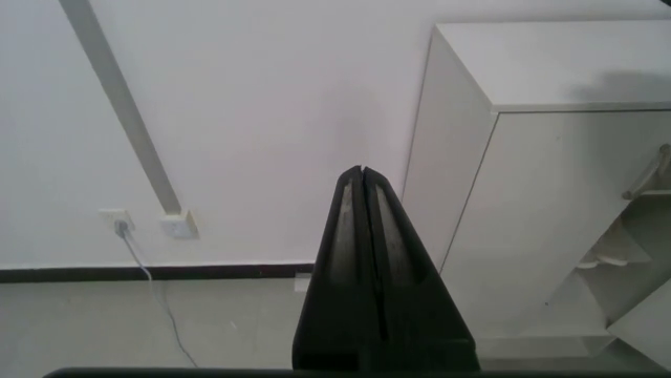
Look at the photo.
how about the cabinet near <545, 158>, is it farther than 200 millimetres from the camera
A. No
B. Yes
B
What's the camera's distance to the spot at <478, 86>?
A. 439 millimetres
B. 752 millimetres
A
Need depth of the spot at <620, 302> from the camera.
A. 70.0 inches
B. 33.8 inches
B
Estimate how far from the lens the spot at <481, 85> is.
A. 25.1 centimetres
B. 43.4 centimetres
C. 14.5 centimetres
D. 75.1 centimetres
B
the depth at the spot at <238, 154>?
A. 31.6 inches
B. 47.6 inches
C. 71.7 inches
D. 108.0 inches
A
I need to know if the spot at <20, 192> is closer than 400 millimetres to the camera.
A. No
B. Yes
A
